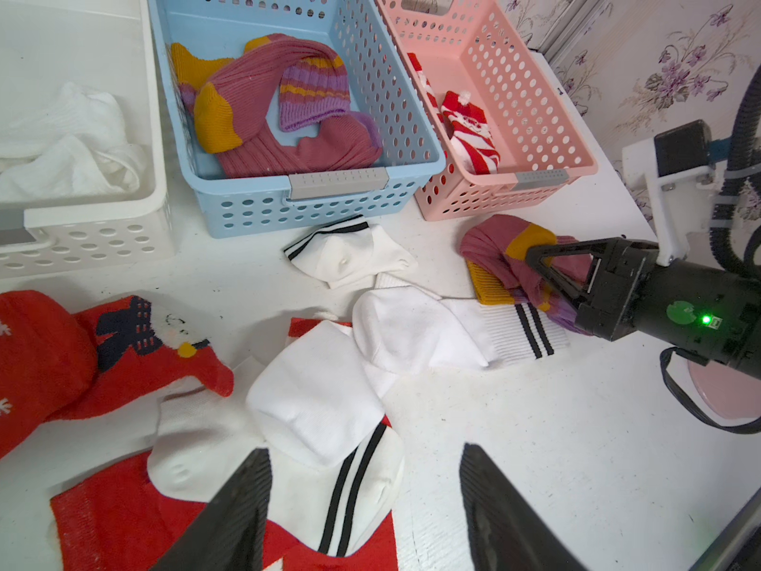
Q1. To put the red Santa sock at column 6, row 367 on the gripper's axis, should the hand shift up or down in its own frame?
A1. Down

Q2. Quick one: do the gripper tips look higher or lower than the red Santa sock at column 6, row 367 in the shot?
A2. Lower

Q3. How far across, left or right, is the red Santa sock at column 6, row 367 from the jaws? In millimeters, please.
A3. Left by 206 mm

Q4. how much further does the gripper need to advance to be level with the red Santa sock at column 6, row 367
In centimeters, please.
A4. 8.0 cm

